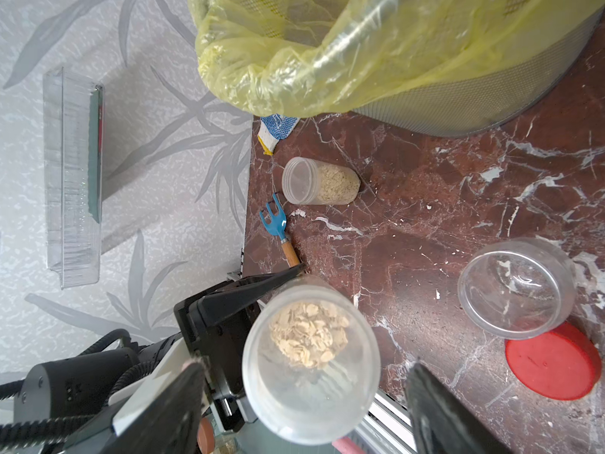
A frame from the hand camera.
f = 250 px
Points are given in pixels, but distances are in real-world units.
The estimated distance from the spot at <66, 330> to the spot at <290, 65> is 750 mm.
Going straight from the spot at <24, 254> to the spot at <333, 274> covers 608 mm.
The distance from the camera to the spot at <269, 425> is 98 mm.
